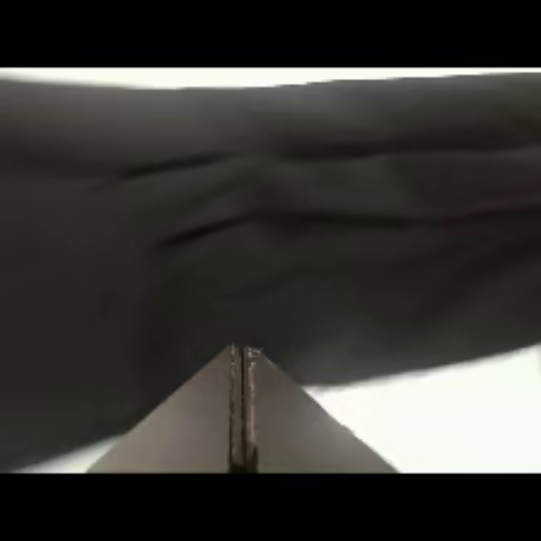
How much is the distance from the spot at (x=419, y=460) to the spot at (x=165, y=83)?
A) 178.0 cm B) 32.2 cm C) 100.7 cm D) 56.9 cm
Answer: B) 32.2 cm
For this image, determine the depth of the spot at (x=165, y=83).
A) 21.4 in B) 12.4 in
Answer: B) 12.4 in
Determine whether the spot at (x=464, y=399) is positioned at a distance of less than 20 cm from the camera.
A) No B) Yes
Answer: A) No
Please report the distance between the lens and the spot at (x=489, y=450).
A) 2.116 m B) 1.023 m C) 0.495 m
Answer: C) 0.495 m
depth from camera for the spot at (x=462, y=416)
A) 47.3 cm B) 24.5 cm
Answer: A) 47.3 cm
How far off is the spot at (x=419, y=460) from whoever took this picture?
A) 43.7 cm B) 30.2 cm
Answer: A) 43.7 cm
